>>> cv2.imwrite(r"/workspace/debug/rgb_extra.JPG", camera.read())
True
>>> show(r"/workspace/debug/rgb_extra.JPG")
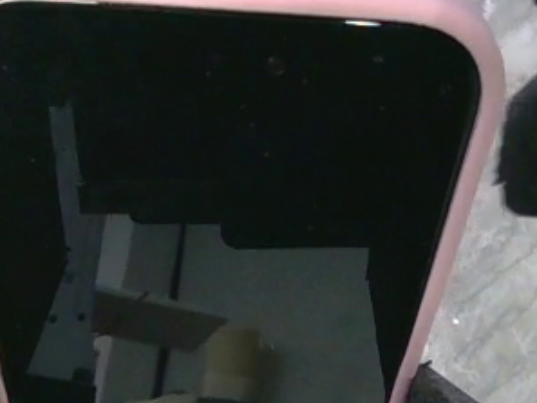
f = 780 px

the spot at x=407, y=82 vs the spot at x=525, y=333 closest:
the spot at x=407, y=82
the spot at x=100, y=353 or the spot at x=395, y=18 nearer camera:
the spot at x=395, y=18
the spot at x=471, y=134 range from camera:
103 millimeters
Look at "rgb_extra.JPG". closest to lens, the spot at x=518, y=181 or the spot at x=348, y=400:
the spot at x=518, y=181
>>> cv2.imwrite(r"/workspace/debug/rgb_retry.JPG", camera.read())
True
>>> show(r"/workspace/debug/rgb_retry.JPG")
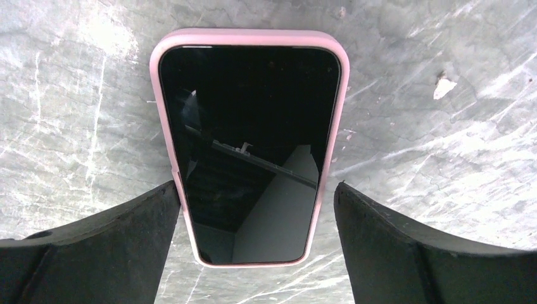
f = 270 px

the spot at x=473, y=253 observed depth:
50 millimeters
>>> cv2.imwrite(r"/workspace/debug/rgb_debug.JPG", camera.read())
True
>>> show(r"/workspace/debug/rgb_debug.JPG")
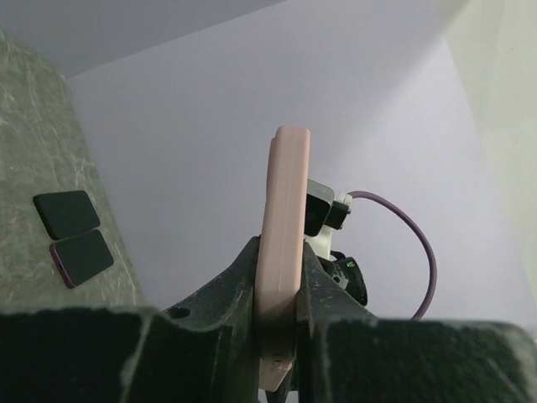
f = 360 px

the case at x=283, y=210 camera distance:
107 millimeters
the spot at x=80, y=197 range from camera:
660 millimeters
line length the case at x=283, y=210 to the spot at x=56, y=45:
811 millimeters
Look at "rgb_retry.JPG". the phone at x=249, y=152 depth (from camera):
130 millimeters
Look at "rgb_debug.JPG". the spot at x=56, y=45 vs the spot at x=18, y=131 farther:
the spot at x=56, y=45
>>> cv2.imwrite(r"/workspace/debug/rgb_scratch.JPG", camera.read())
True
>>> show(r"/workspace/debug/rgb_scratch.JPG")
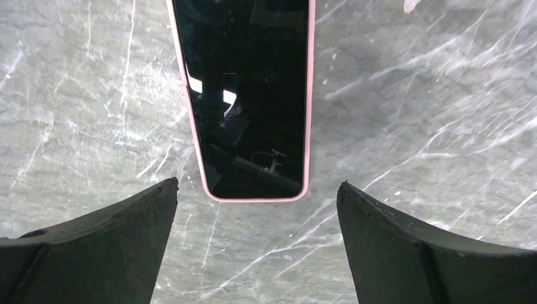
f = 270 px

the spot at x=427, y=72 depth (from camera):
167 millimeters
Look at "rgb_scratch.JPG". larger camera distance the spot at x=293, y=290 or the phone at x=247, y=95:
the spot at x=293, y=290
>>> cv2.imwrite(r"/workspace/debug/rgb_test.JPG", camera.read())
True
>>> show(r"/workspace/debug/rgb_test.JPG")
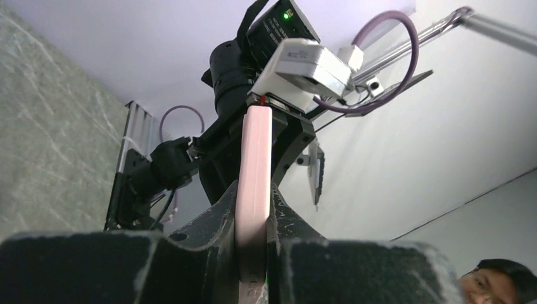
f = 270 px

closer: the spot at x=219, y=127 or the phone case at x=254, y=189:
the phone case at x=254, y=189
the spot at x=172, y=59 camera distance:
688 millimeters
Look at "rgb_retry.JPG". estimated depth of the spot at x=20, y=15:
95 millimeters
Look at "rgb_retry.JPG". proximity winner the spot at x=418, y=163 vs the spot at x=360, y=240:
the spot at x=360, y=240
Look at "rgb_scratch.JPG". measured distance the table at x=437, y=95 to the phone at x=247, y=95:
122 millimeters
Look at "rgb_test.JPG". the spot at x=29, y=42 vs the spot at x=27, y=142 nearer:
the spot at x=27, y=142
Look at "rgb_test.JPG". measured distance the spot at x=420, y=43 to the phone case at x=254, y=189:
922 millimeters
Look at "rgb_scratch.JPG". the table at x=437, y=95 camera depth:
174 millimeters
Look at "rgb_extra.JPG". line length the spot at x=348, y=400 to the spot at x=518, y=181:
68 millimeters
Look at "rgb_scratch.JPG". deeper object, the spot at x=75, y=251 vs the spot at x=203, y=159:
the spot at x=203, y=159
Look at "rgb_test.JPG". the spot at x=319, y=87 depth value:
198 millimeters
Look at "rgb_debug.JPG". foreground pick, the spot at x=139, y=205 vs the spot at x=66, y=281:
the spot at x=66, y=281
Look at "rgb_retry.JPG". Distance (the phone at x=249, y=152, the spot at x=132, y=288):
71 millimeters
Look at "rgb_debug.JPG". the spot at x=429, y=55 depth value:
851 millimeters
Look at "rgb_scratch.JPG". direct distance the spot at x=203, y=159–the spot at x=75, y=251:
121 millimeters
